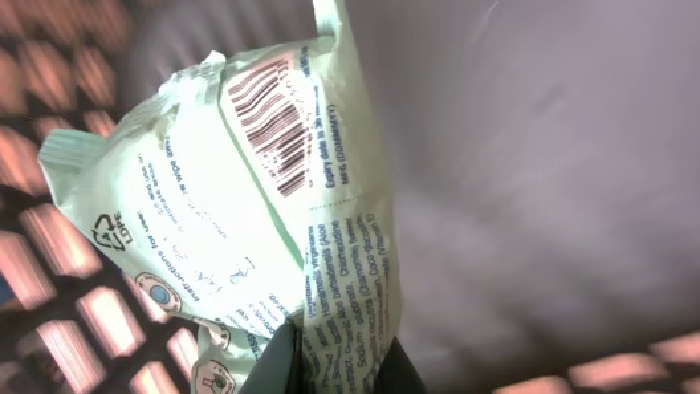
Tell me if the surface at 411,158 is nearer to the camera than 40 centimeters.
yes
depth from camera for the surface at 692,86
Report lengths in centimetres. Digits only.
17.7
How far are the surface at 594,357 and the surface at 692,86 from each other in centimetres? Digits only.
12.1
